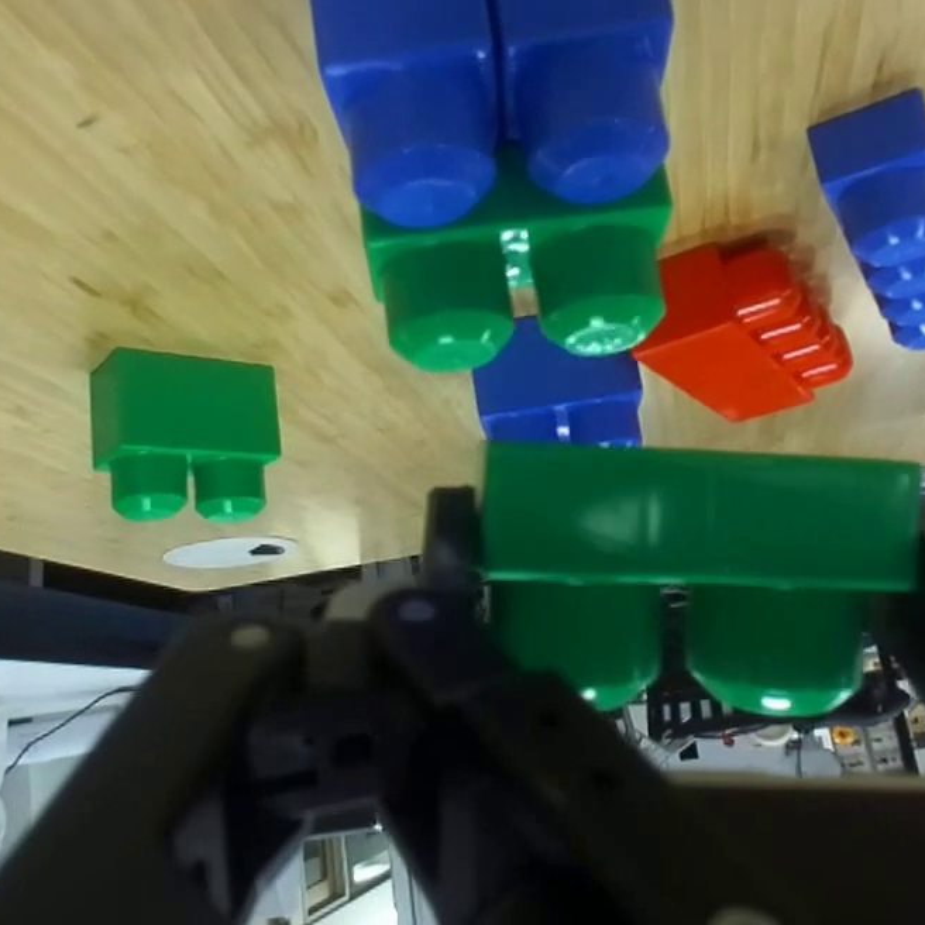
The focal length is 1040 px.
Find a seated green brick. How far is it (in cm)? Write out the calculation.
Position in the image: (179, 408)
Edges: (92, 433), (278, 436)
Span in pixels = sqrt((278 - 92)^2 + (436 - 433)^2) = 186 px
True span: about 6.6 cm
Distance = focal length * true span / span in pixels = 1040 * 6.6 / 186 = 36.9 cm
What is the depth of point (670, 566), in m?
0.14
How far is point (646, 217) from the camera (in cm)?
20.0
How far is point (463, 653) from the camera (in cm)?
11.2
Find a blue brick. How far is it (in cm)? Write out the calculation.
Position in the image: (554, 398)
Edges: (472, 377), (640, 385)
Span in pixels = sqrt((640 - 472)^2 + (385 - 377)^2) = 168 px
True span: about 6.4 cm
Distance = focal length * true span / span in pixels = 1040 * 6.4 / 168 = 39.6 cm
